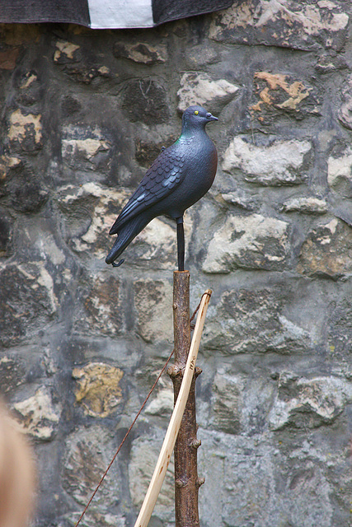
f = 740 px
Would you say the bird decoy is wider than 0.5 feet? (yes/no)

No.

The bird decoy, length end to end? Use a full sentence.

Physically, the bird decoy is about 1.2 feet in length.

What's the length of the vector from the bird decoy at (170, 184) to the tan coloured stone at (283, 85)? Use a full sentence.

A string stretched from the bird decoy at (170, 184) to the tan coloured stone at (283, 85) would measure 2.0 feet.

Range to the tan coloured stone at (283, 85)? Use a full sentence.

The tan coloured stone at (283, 85) appears at a camera distance of 6.2 feet.

